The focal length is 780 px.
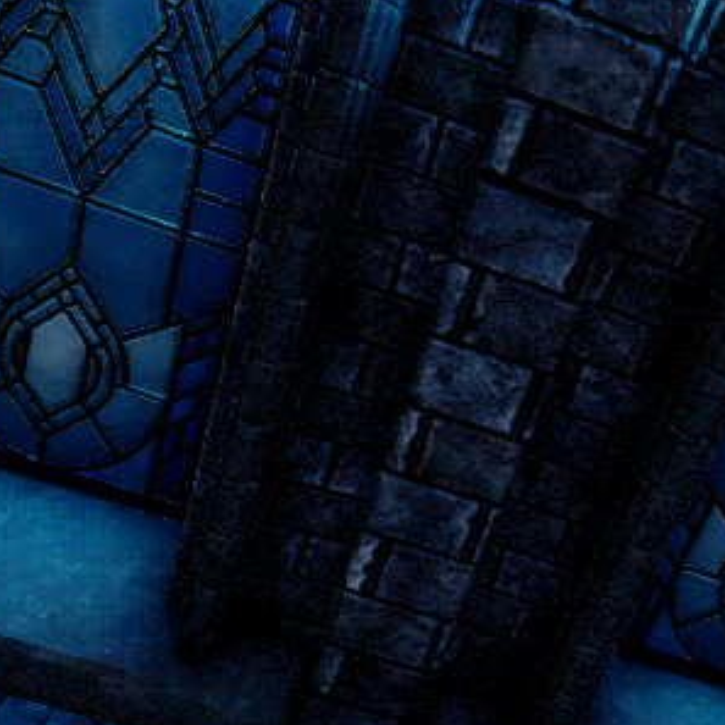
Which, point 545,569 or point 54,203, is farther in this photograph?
point 54,203

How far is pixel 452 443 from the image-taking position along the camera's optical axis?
2524 millimetres

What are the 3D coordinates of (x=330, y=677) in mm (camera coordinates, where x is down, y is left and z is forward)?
(1177, 104, 2839)

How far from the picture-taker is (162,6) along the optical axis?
2.78m

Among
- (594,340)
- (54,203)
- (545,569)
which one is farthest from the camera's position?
(54,203)

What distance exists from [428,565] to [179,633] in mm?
865

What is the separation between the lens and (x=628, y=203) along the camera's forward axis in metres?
2.31

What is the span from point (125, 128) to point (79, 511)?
145cm

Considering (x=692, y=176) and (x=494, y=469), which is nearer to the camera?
(x=692, y=176)

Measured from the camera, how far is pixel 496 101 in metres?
2.30

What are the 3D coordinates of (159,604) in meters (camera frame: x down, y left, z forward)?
(0.88, 0.71, 2.87)

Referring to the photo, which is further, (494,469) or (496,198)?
(494,469)

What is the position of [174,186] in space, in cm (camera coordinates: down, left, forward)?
(-59, 62, 293)

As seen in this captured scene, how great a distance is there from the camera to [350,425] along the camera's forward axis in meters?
2.63

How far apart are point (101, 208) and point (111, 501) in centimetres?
115

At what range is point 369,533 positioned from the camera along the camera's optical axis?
8.71ft

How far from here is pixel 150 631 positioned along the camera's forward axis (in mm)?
2752

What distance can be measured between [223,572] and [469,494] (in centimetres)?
83

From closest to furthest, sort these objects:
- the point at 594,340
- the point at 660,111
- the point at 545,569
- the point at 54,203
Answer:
1. the point at 660,111
2. the point at 594,340
3. the point at 545,569
4. the point at 54,203

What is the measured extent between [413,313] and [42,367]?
1535 millimetres

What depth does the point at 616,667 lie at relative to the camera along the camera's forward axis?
3.10 m

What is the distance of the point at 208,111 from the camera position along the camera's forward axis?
112 inches

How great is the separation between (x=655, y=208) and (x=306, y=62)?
3.55 feet
